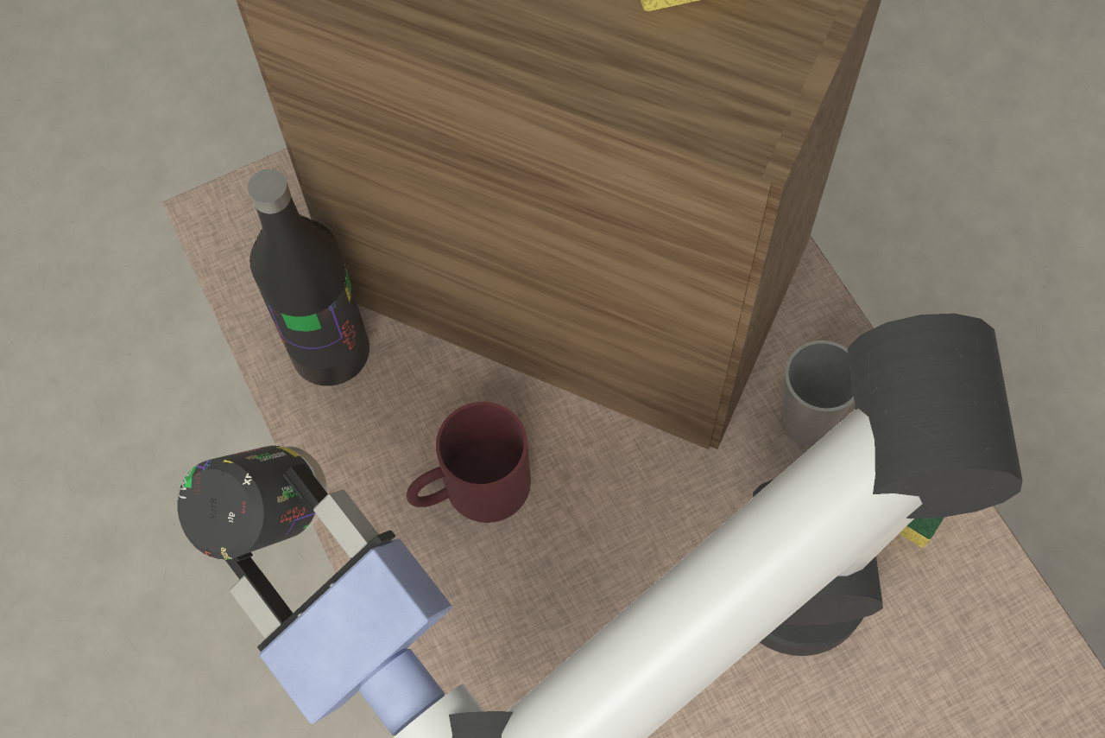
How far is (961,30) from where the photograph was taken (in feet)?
8.092

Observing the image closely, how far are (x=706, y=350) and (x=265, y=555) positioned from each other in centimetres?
115.3

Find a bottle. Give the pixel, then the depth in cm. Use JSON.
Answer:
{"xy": [306, 286], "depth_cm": 117.3}

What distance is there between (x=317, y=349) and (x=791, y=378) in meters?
0.426

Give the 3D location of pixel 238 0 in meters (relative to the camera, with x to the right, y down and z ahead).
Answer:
(-0.217, -0.255, 0.982)

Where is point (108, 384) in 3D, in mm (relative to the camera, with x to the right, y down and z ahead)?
(-696, 25, 2221)

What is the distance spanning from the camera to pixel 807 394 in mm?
1322

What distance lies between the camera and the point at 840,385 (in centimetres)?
127.7

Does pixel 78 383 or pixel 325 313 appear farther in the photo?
pixel 78 383

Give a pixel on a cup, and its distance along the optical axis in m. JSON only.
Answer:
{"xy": [817, 386], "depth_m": 1.306}

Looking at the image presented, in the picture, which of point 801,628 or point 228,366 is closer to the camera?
point 801,628

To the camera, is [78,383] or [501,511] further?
[78,383]

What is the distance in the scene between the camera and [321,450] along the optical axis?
1322 millimetres

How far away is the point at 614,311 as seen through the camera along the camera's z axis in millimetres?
1145

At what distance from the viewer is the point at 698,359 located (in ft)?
3.787

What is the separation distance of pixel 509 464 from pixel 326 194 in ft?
0.994

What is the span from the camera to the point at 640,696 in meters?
0.895

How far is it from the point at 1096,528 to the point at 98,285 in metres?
1.595

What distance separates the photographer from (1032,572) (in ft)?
4.143
